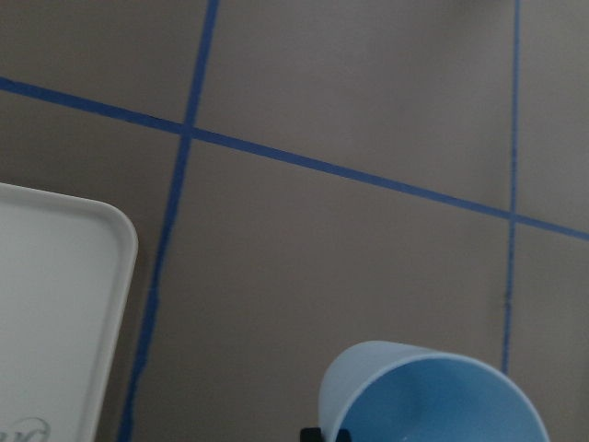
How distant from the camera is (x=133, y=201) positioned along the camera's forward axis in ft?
1.132

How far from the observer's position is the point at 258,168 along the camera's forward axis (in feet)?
1.292

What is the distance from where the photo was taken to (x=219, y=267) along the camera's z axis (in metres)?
0.367

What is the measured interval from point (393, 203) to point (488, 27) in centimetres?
29.0

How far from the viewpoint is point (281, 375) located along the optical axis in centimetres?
37.9

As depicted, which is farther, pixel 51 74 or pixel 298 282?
pixel 298 282

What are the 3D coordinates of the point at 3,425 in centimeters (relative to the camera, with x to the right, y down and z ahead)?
(-19.9, 13.8, 28.9)

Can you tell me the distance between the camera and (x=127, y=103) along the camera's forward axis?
35.3 centimetres

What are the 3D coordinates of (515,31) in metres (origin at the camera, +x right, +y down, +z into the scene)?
(0.295, -0.257, 0.571)

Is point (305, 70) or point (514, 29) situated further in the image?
point (514, 29)

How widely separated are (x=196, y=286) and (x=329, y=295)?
0.126 meters

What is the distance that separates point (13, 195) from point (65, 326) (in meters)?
0.102

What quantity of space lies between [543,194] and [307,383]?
15.60 inches

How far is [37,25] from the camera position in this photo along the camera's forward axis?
33.2 cm

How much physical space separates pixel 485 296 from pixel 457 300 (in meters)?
0.042

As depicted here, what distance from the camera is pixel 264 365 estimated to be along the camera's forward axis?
37.4cm

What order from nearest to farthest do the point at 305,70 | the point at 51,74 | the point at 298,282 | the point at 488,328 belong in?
the point at 51,74, the point at 298,282, the point at 305,70, the point at 488,328

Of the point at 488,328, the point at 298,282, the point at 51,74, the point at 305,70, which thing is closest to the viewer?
the point at 51,74

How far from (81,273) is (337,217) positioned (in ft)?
0.755

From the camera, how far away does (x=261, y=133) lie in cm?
39.9

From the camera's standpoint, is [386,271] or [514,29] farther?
[514,29]

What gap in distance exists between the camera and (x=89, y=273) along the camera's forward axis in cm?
32.5

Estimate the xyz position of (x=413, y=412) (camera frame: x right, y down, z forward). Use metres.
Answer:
(0.064, 0.102, 0.232)
